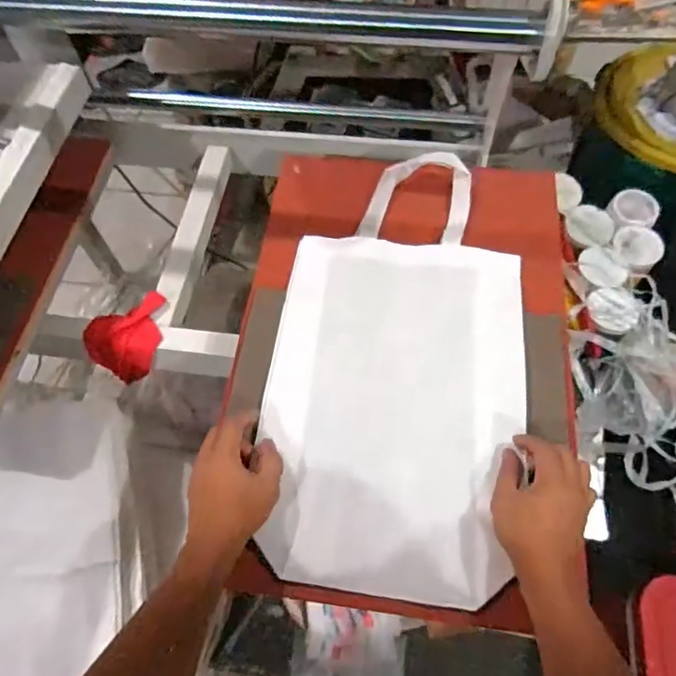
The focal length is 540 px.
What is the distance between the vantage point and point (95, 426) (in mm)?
830

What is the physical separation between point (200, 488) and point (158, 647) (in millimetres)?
136

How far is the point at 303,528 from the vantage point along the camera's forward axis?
0.559 meters

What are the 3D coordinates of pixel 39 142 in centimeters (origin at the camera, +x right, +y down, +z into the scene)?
(-38.4, -25.1, 68.9)

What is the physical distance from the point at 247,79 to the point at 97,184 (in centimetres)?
111.2

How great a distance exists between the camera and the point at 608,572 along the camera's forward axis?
40.49 inches

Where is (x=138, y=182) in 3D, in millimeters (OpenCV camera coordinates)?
(-659, -514, 1766)

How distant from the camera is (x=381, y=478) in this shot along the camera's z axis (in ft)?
1.875

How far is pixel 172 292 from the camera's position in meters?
0.815

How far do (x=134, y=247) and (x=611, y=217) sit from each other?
1.388 metres

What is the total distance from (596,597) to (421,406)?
0.719 meters

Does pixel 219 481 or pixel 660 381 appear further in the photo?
pixel 660 381

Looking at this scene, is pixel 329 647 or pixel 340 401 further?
pixel 329 647

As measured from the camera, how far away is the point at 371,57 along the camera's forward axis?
3.448ft

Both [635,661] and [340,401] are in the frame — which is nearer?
[340,401]

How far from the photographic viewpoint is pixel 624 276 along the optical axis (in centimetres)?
104.0

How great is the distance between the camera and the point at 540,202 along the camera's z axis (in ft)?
2.482

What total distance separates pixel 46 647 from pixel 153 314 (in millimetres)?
472

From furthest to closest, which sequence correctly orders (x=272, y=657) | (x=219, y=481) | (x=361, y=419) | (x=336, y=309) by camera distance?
(x=272, y=657)
(x=336, y=309)
(x=361, y=419)
(x=219, y=481)

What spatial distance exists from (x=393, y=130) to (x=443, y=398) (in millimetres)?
852

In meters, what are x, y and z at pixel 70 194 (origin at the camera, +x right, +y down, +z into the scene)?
(-0.382, -0.205, 0.765)

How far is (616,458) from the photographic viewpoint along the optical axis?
40.91 inches

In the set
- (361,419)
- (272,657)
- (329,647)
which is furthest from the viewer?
(272,657)
